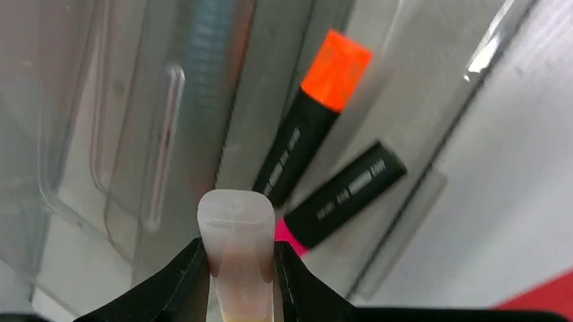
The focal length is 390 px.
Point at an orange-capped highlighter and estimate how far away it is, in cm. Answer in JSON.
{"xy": [341, 63], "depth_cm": 19.5}
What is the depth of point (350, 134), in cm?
27.4
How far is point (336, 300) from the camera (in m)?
0.087
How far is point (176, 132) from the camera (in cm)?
16.2
